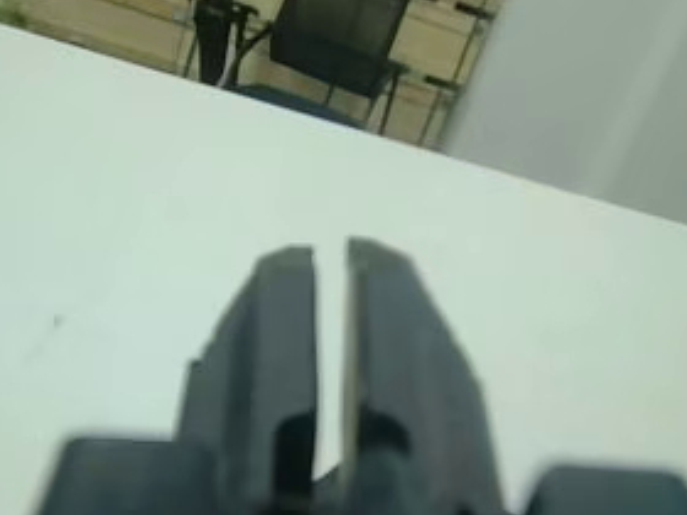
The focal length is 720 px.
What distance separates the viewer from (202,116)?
1.886ft

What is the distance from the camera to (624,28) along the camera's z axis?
293.8 centimetres

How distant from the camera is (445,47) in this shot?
303.7 cm

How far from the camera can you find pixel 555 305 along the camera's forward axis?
0.42 meters

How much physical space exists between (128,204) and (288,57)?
2.30 meters

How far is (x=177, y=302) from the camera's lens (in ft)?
0.92

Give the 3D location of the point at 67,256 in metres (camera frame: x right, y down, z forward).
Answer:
(-0.111, 0.000, 0.289)

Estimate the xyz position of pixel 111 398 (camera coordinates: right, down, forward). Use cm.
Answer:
(-6.9, 4.2, 21.2)

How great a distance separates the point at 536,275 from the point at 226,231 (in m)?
0.21

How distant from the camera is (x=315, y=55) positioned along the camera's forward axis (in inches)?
101.00

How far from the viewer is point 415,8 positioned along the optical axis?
2968 mm

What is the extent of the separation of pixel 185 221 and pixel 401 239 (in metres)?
0.14

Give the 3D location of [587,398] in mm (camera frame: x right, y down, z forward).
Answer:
(108, 63, 319)

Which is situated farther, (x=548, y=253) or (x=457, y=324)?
(x=548, y=253)

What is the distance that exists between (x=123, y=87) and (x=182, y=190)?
0.746ft

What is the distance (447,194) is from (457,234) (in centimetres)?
10.1

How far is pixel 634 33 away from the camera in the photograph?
9.672ft

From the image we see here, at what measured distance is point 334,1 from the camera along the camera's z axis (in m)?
2.55

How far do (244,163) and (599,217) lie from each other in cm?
36.6
